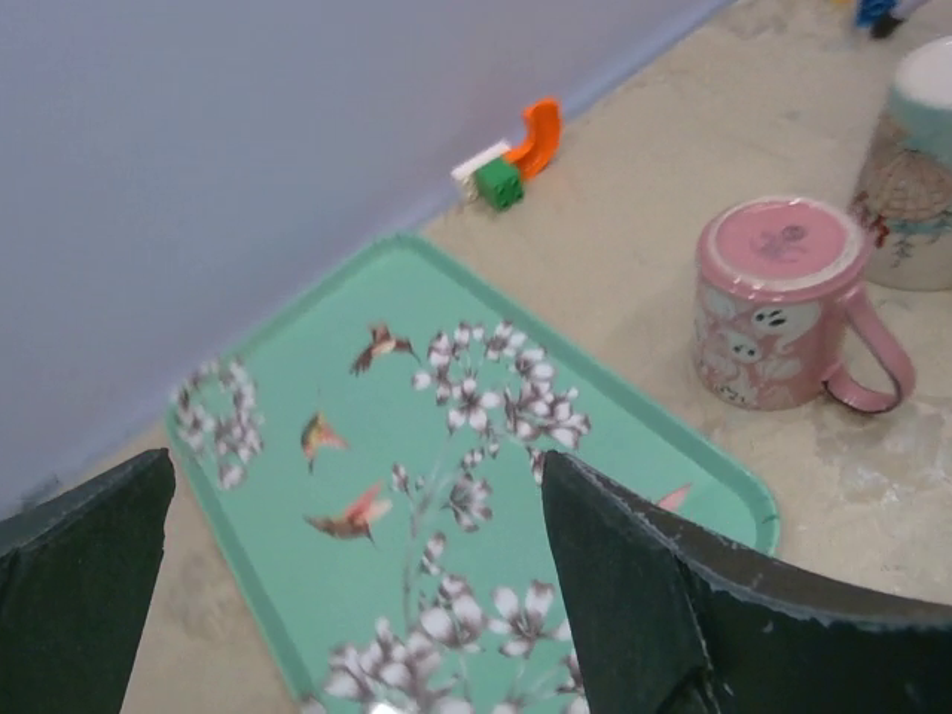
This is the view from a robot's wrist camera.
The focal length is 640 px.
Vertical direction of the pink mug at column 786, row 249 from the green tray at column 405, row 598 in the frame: up
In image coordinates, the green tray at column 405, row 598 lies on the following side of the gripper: right.
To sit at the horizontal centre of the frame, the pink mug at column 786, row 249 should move left.
